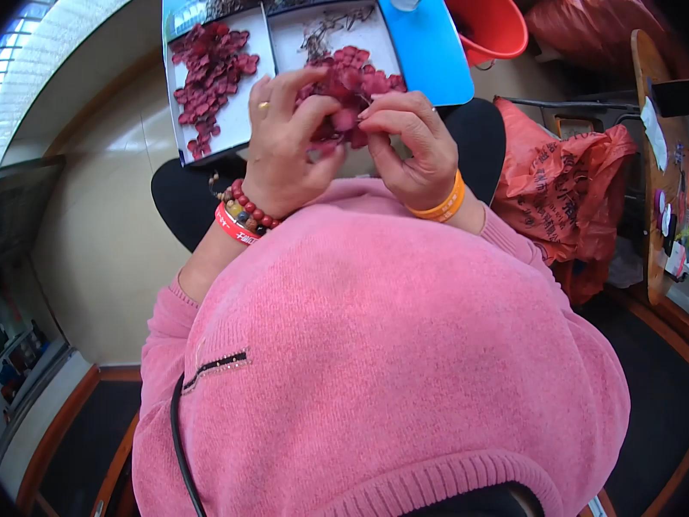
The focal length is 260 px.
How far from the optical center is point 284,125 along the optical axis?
0.18 m

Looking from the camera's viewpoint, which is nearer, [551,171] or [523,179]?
[551,171]

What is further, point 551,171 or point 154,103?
point 154,103

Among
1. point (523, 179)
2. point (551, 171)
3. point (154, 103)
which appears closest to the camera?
point (551, 171)

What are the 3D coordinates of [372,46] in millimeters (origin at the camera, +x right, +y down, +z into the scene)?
(53, -388, 366)

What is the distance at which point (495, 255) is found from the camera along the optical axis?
160mm

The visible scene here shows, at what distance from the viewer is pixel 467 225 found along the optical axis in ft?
0.81

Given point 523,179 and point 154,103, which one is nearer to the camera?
point 523,179

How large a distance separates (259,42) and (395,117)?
1.269 ft

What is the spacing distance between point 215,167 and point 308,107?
357 mm

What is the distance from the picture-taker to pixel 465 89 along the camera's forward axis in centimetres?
40.1

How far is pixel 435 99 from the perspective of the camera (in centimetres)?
39.2

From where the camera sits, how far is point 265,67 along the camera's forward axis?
365 mm

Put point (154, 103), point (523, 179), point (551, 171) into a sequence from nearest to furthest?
point (551, 171) → point (523, 179) → point (154, 103)

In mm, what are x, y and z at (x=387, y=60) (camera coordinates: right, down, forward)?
(80, -360, 376)

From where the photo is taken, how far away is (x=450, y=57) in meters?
0.37

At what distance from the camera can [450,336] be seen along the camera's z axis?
5.24 inches

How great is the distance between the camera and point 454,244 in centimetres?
16.0

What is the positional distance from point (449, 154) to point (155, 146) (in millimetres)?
1125

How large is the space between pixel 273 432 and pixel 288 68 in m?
0.51

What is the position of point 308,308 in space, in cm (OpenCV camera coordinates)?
(-1.9, 2.7, 13.9)

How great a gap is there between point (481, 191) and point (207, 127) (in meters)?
0.54

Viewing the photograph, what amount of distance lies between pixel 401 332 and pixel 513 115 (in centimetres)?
81.2
